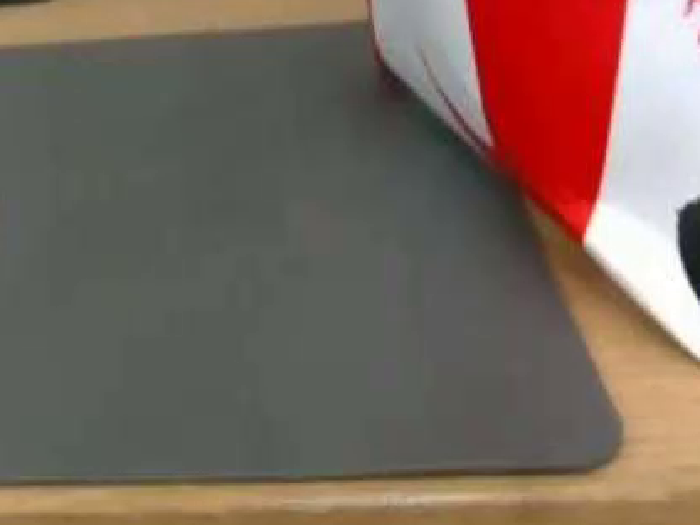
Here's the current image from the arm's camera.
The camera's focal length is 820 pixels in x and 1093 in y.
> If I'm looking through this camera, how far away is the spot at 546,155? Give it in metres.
Maybe 0.249 m.
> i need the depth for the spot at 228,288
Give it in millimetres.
That's 259 mm.
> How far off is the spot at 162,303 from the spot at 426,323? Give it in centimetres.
It's about 8.1 cm.
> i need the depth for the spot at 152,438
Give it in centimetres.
About 20.0 cm from the camera.
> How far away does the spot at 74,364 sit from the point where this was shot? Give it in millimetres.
I'd estimate 225 mm.
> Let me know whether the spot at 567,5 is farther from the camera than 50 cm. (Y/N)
N
